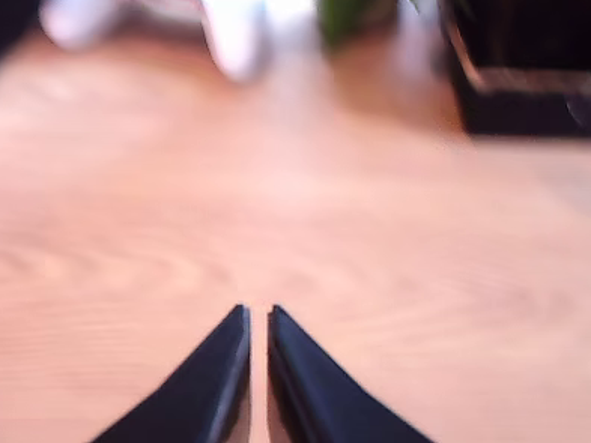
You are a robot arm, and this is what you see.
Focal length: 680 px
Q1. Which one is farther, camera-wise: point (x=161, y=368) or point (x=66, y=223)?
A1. Point (x=66, y=223).

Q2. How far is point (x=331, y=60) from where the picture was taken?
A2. Approximately 443 millimeters.

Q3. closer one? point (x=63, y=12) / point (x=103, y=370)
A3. Point (x=103, y=370).

